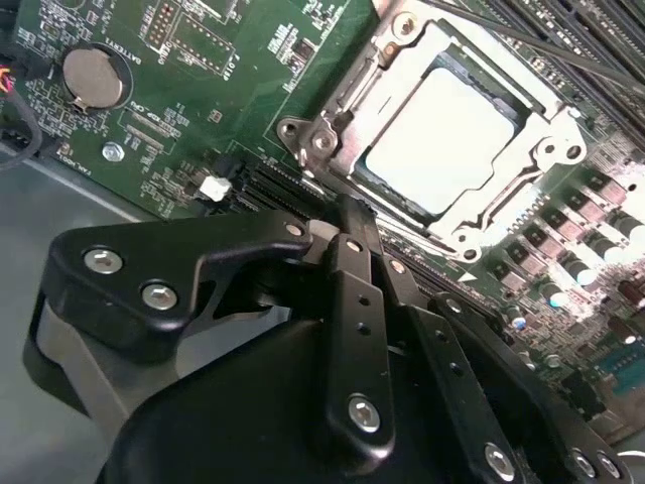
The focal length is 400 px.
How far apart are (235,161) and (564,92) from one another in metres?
0.12

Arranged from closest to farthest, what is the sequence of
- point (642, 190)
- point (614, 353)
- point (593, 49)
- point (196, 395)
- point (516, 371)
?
1. point (196, 395)
2. point (516, 371)
3. point (593, 49)
4. point (642, 190)
5. point (614, 353)

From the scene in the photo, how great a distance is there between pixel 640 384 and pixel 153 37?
0.883ft

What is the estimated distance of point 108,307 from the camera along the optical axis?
2.55 inches

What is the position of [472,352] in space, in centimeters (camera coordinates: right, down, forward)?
(4.0, 3.0, 10.5)

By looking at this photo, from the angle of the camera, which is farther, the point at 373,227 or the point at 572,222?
the point at 572,222

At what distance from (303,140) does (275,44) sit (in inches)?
1.35

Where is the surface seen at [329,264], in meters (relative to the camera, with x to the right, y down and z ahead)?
(0.002, 0.007, 0.108)

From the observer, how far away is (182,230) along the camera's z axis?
89mm

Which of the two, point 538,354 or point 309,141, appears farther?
point 538,354

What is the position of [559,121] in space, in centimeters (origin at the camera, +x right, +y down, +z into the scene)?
(8.9, -4.4, 14.8)

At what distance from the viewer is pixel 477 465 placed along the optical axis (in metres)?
0.06

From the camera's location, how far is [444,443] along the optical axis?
6.9 centimetres

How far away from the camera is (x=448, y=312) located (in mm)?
114

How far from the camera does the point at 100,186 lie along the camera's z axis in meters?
0.17

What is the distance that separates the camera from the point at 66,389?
0.247ft

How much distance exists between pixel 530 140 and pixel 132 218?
160mm

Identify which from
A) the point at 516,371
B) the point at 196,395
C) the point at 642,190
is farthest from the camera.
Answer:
the point at 642,190

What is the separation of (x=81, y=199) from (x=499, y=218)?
0.17 metres

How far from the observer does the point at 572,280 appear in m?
0.18

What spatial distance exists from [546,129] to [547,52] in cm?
2.6

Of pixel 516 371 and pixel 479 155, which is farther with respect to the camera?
pixel 479 155

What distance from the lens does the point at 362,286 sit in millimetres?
98
